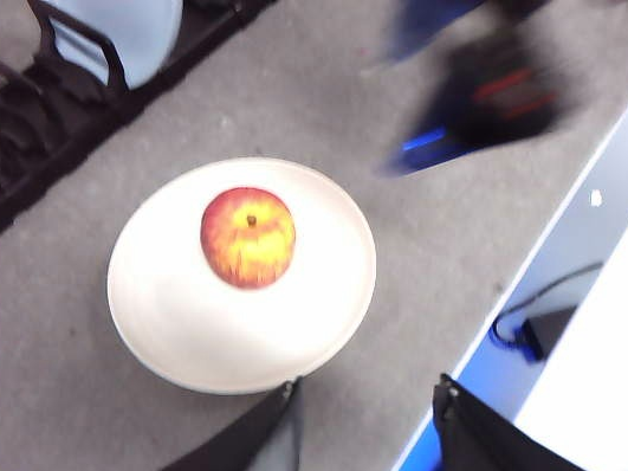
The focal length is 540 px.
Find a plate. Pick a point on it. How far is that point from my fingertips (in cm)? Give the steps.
Where the fingertips would meet: at (373, 414), depth: about 12.3 cm
Plate: at (212, 336), depth: about 40.4 cm
Ahead = object depth - fingertip depth = 40.4 - 12.3 = 28.1 cm
Right of the fingertips: about -11.9 cm
Down from the fingertips: about 0.9 cm
Total distance = sqrt(ahead^2 + right^2 + down^2) = sqrt(28.1^2 + (-11.9)^2 + 0.9^2) = 30.5 cm
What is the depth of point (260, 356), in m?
0.396
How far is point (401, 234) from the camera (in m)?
0.454
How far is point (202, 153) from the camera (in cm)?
48.9
